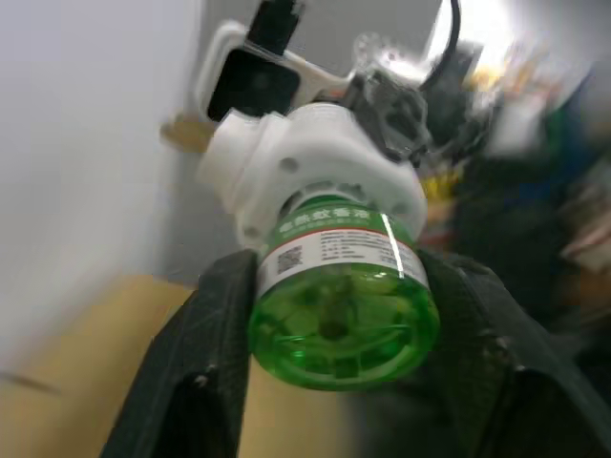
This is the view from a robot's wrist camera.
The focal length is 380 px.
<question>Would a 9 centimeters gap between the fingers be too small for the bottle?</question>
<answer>no</answer>
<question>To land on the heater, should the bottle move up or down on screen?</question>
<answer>up</answer>
